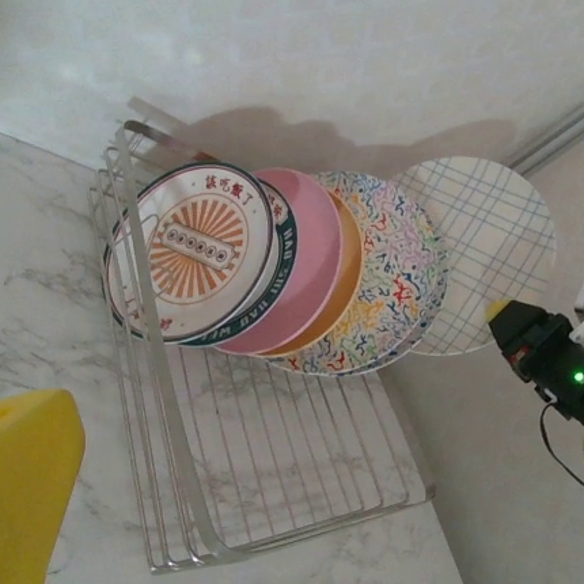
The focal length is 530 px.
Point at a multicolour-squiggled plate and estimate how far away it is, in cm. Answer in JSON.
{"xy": [404, 272], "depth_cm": 58.8}
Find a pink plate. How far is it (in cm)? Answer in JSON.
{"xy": [310, 285], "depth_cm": 48.7}
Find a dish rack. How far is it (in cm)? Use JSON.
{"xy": [256, 458], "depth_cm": 54.3}
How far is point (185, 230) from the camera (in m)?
0.506
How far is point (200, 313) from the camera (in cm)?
45.7
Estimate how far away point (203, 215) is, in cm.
50.9
